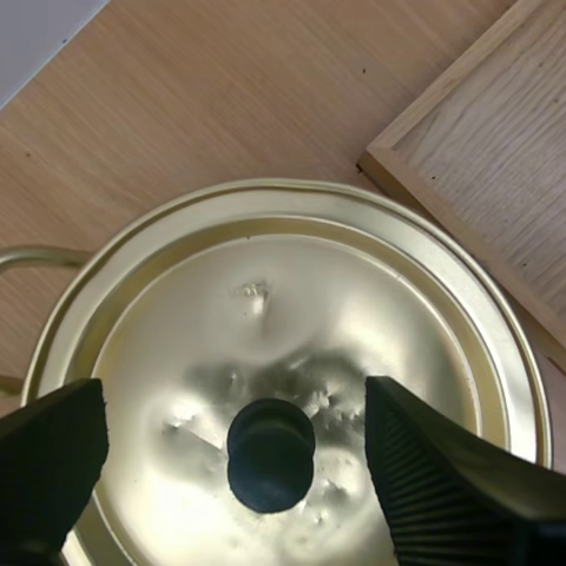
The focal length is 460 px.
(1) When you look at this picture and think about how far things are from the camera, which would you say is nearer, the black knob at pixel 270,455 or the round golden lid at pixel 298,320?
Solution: the black knob
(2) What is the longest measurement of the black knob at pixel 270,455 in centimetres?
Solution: about 3.4 cm
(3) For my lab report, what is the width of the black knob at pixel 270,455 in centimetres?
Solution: about 2.4 cm
